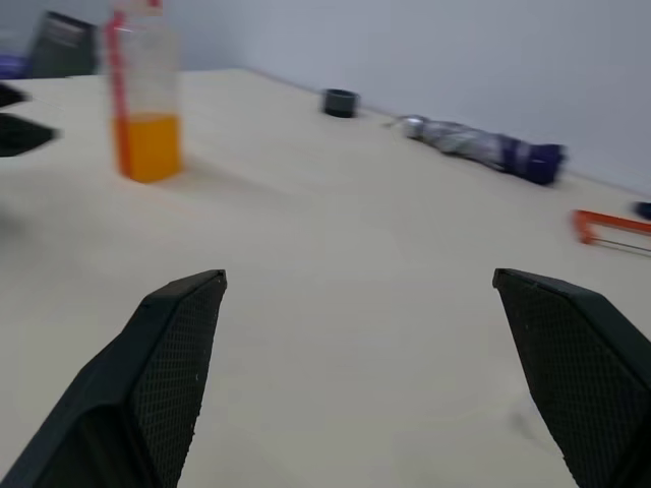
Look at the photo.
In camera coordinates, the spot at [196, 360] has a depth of 3 in.
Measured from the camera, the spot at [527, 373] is 3 in away.
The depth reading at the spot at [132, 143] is 15 in.
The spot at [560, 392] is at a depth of 3 in.
